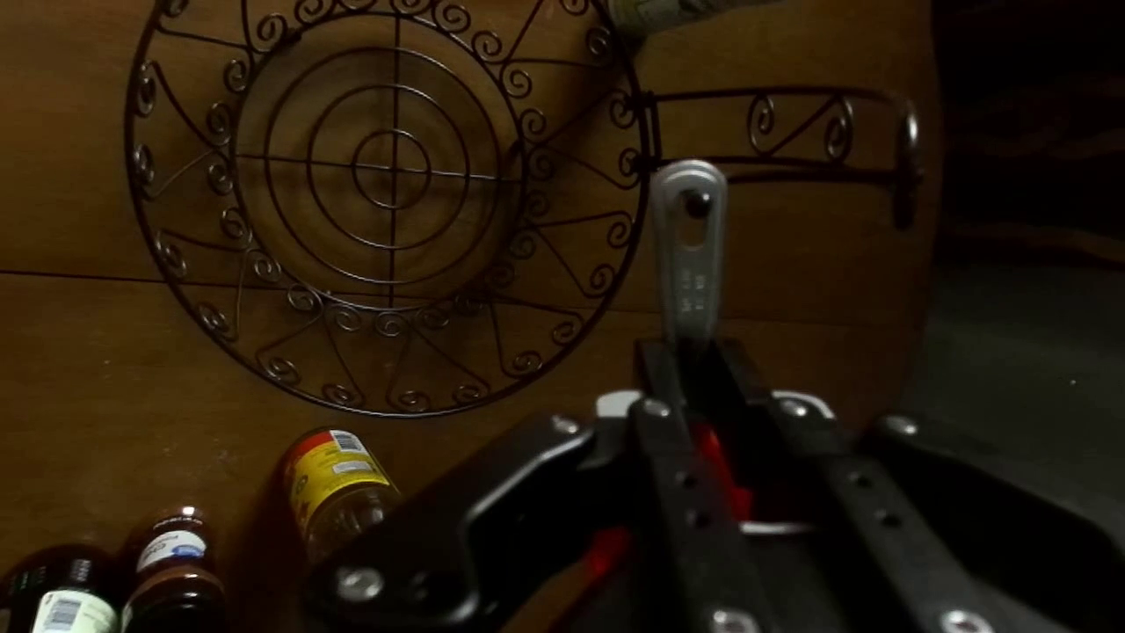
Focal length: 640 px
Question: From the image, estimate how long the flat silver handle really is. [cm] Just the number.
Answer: 4.4

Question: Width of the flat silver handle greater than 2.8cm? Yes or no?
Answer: no

